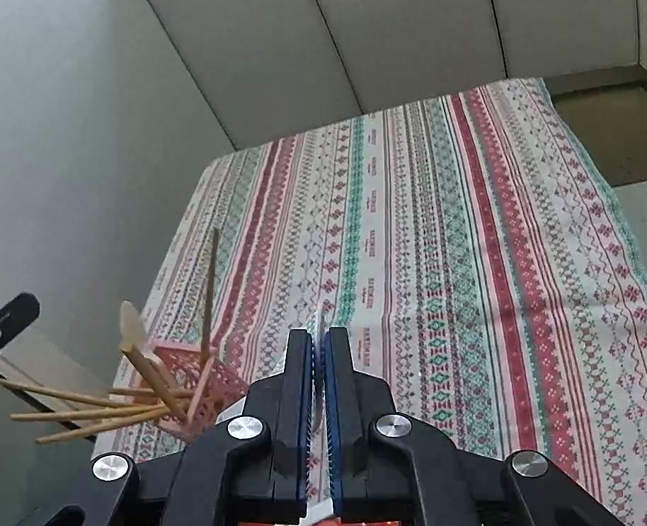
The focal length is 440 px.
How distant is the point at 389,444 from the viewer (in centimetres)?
7.8

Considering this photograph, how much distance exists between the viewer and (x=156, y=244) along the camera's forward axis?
2.947 ft

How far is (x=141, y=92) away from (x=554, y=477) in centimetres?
104.1

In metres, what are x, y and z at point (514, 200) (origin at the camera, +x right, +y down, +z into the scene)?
(0.220, -0.069, 0.465)

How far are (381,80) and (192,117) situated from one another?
0.51 meters

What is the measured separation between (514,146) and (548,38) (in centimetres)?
64.1

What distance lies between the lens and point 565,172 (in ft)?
1.50

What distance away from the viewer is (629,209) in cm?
74.0

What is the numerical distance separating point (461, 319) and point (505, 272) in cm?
7.2

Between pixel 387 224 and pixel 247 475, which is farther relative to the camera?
pixel 387 224

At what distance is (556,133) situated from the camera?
50.4cm

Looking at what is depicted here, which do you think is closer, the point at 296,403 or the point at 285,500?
the point at 285,500

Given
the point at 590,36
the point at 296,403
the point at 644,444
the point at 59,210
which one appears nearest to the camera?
the point at 296,403

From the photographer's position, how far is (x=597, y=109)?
37.34 inches

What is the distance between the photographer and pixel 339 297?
478 millimetres

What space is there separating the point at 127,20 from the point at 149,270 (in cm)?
59.6

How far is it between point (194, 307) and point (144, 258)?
1.236 feet

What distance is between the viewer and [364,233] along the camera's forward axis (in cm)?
52.7

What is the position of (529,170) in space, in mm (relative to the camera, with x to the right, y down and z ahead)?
(252, -110, 484)

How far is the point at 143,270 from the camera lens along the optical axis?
2.792ft

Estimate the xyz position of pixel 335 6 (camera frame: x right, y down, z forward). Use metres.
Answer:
(0.031, -0.606, 0.908)

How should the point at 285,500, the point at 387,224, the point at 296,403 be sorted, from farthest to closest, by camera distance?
1. the point at 387,224
2. the point at 296,403
3. the point at 285,500

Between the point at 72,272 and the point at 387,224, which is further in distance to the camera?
the point at 72,272
